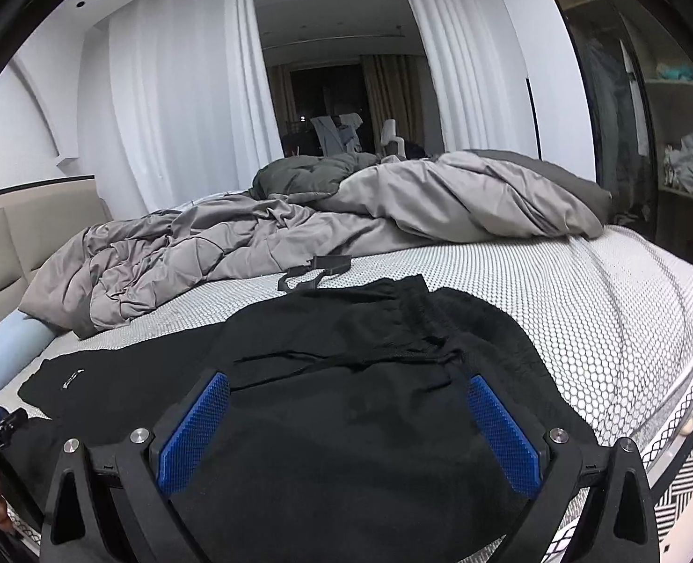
Q1. What's the as-the-crow-flies distance from point (445, 451) to point (319, 466), in m? No need to be exact.
A1. 0.08 m

Q2. Point (361, 456) or point (314, 390): which one is farther away from the camera?
A2. Point (314, 390)

Q3. At what distance from the camera does point (419, 219) appear, in m? No need to be exact.
A3. 0.65 m

Q4. Which one is more distant from the lens: point (337, 366) or point (445, 451)?
A4. Point (337, 366)

Q5. depth from camera for point (582, 325)
I need it in m. No need to be exact.
A5. 0.26 m

Q6. Along the viewing direction, how far away is point (319, 466), in m? No need to be exact.
A6. 0.16 m

Q7. What's the straight distance from point (419, 219) over to point (361, 456), in m? No need to be exact.
A7. 0.57 m

Q8. Based on this photo, what's the distance between point (337, 366) and point (582, 325), in m? No need to be exact.
A8. 0.29 m

